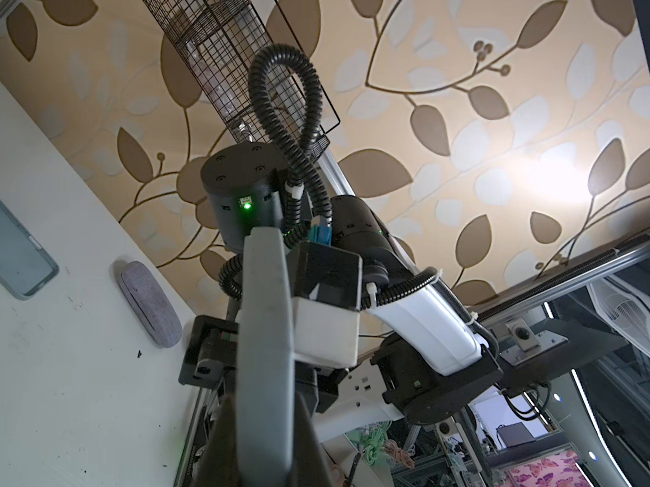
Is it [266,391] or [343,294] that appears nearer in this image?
[266,391]

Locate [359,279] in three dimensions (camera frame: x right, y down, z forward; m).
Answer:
(0.013, 0.014, 0.148)

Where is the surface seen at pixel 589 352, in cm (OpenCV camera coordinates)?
(47.0, 18.1, 72.2)

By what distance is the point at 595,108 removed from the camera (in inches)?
26.64

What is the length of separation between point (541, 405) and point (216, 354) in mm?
727

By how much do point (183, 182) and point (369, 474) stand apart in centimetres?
83.0

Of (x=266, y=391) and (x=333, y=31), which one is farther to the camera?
(x=333, y=31)

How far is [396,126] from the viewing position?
648 millimetres

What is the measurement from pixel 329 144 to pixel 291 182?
432 mm

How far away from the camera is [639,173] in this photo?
29.11 inches

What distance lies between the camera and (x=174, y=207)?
671 mm

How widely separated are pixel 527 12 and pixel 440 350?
548 mm

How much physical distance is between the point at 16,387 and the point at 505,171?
83.4 centimetres

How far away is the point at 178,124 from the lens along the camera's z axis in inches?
23.74

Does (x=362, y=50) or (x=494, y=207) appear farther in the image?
(x=494, y=207)

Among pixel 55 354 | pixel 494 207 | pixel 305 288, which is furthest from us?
pixel 494 207

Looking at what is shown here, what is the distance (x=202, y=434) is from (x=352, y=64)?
0.654 meters

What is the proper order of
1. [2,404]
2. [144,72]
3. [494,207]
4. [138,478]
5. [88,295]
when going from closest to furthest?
1. [2,404]
2. [138,478]
3. [88,295]
4. [144,72]
5. [494,207]

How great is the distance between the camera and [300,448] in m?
0.073

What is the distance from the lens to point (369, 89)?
614 millimetres

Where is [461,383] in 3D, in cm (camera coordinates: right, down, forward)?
(14.5, 14.3, 41.3)

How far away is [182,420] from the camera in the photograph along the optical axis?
0.546m

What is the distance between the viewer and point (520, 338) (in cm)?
83.2
